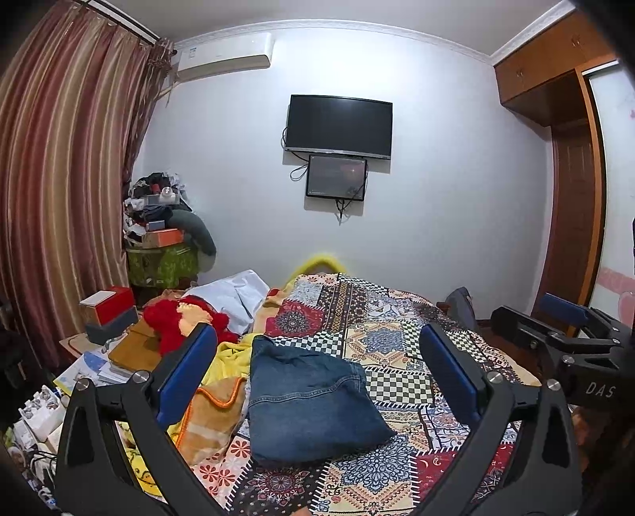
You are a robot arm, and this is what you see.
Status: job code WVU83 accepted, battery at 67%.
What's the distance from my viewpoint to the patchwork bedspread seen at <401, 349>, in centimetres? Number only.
59.7
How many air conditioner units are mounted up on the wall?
One
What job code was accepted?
WVU83
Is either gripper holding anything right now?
No, neither appears to be holding anything
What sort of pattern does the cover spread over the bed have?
It is a patchwork of differently coloured squares with floral, medallion and checkered designs.
